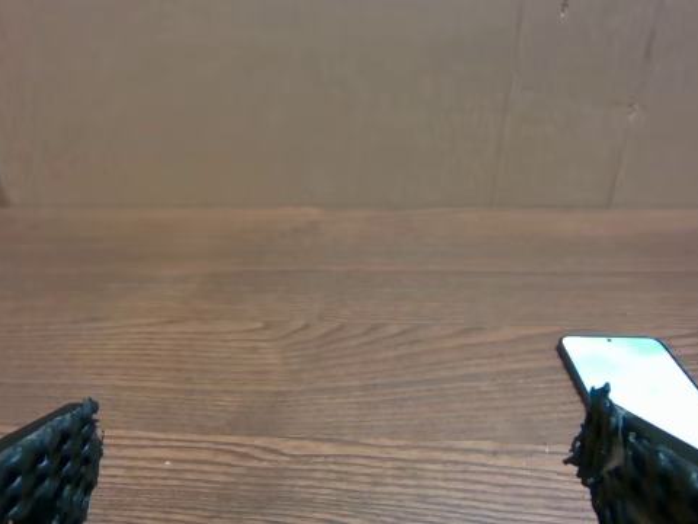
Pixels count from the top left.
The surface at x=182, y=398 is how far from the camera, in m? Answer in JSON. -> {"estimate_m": 0.330}
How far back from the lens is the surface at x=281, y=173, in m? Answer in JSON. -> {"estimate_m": 0.613}
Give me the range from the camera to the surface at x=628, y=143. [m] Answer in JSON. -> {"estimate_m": 0.581}
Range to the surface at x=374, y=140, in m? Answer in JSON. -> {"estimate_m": 0.589}
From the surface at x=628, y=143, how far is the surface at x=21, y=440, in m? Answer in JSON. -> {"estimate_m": 0.663}
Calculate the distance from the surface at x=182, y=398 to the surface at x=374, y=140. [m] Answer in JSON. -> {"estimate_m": 0.388}
